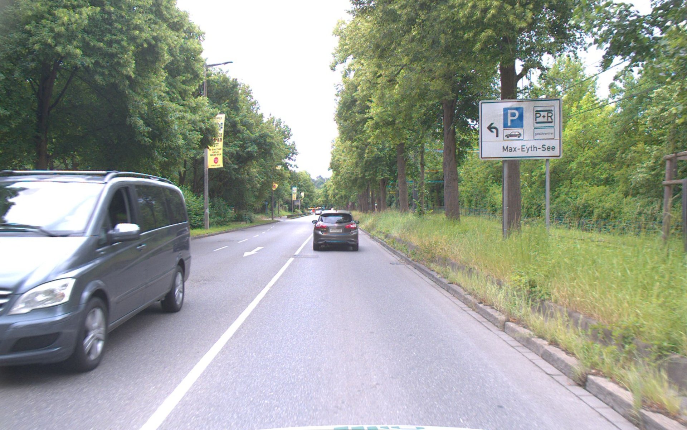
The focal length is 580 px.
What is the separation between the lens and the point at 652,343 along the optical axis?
198 inches

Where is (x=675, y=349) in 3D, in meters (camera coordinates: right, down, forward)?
(2.69, 1.08, 4.76)

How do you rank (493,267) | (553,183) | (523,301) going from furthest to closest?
(553,183)
(493,267)
(523,301)

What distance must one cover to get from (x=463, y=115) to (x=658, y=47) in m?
15.2

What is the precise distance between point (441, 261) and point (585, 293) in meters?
7.73

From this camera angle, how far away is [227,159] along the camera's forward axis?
44.4 m

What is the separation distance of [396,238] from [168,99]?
41.1 feet

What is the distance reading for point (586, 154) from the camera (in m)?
45.4

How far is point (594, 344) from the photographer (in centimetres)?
540

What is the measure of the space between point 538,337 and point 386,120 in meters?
23.7

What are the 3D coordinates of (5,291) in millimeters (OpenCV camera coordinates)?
(-3036, 674, 5111)

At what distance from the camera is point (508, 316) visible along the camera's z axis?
25.3ft

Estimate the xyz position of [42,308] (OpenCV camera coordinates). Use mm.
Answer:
(-2961, 894, 5585)

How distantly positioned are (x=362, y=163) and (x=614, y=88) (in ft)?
146

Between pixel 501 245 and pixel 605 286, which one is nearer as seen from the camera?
pixel 605 286

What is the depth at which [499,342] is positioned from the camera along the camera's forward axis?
6800mm

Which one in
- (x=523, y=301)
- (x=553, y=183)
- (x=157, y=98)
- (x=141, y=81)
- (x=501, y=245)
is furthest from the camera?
(x=553, y=183)

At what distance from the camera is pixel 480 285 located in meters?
9.29

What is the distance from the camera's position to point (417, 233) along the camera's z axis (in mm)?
20489

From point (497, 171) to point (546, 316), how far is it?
223 feet

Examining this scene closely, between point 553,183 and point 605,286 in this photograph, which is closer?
point 605,286

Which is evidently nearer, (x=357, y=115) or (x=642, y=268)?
(x=642, y=268)

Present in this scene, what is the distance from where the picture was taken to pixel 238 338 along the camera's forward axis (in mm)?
6876
